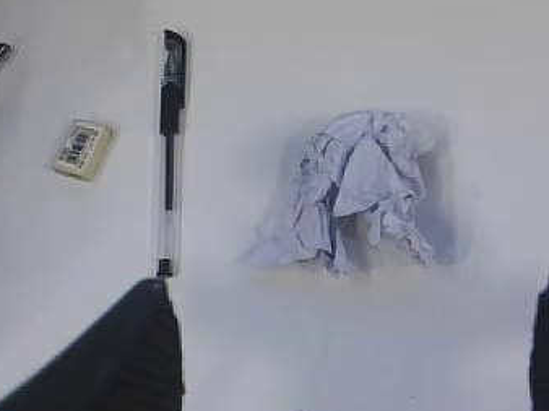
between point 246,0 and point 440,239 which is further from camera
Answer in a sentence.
Point 246,0 is further away.
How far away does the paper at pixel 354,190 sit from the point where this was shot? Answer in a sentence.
That's 38.4 centimeters.
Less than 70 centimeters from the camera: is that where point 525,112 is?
Yep
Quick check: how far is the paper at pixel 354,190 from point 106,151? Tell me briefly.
Estimated: 16.4 centimeters.
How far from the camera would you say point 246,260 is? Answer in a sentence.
The camera is 43.0 centimeters from point 246,260.
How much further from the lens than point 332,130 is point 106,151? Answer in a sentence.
That's about 6.6 centimeters.
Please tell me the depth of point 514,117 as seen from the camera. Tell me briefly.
41.4 centimeters.
